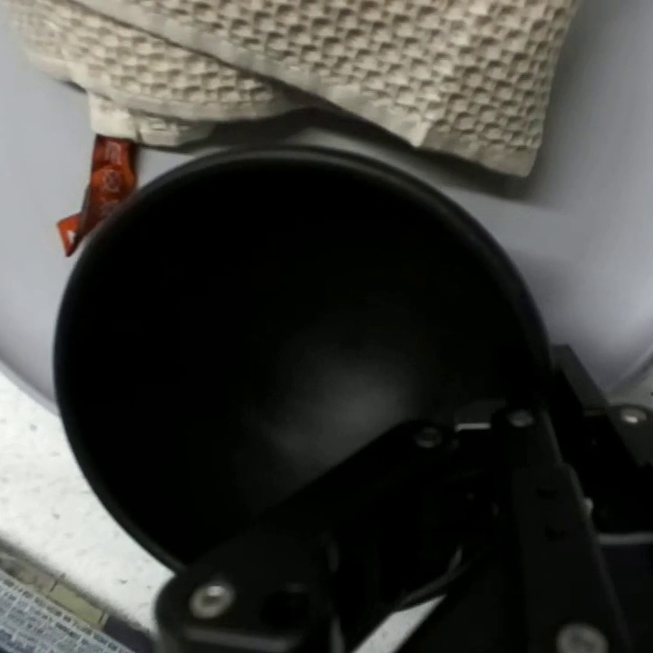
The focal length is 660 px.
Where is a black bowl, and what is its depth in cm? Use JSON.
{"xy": [266, 327], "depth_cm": 18.8}
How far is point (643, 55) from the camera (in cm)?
20.5
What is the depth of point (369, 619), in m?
0.109
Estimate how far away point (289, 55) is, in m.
0.169
